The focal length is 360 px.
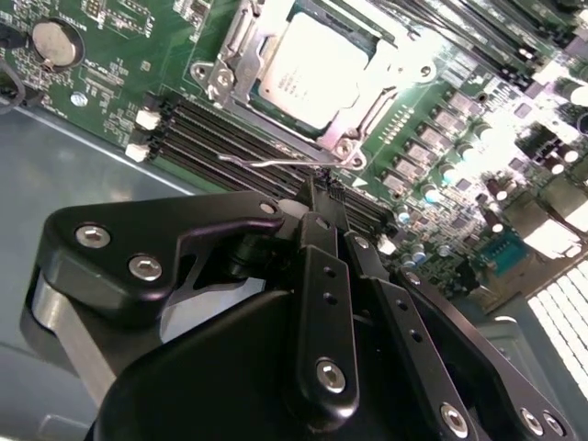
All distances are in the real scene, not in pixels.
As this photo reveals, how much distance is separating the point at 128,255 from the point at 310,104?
13.0 cm

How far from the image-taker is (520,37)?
0.520 ft

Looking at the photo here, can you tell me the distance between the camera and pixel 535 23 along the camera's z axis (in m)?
0.155

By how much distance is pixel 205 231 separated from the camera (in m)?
0.091

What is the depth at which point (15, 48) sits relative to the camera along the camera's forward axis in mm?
174

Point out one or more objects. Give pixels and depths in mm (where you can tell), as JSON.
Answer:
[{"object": "coin battery", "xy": [55, 42], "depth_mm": 172}, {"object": "cpu cover", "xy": [390, 82], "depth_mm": 173}, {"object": "thin wire locking lever", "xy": [263, 163]}]

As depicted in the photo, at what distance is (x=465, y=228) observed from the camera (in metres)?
0.221

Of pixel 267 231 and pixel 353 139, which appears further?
pixel 353 139

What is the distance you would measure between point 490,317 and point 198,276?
0.190 meters

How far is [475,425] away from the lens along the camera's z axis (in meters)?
0.068

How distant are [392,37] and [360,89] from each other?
0.086 feet

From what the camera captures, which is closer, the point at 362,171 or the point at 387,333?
the point at 387,333

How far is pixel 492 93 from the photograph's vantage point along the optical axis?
0.176m

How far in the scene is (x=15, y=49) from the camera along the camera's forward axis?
6.86 inches

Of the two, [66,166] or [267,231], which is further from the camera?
[66,166]

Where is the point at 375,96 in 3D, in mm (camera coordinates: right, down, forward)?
(40, -59, 175)

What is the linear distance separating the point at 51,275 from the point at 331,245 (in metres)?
0.072

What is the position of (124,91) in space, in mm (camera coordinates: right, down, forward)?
(-88, -67, 189)
